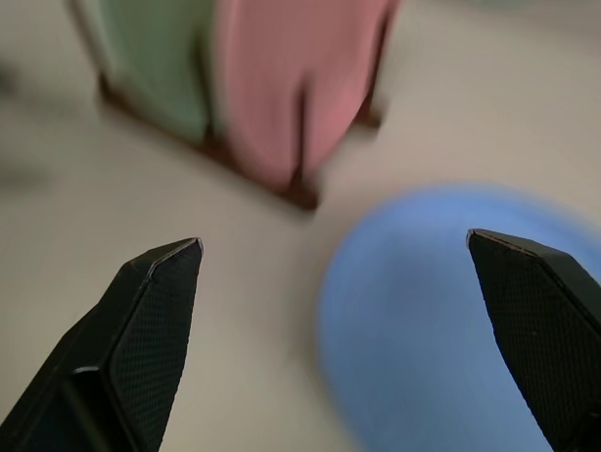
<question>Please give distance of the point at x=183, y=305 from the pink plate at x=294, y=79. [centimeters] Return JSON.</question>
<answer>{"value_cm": 16.1}</answer>
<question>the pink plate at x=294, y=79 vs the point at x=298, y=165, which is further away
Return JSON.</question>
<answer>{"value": "point at x=298, y=165"}</answer>
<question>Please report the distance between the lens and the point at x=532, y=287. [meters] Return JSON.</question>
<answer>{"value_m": 0.075}</answer>
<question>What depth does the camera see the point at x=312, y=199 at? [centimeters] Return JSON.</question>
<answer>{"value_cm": 30.5}</answer>
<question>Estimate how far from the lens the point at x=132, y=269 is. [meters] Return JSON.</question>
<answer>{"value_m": 0.074}</answer>
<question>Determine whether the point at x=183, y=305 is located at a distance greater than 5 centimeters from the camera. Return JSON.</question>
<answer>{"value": true}</answer>
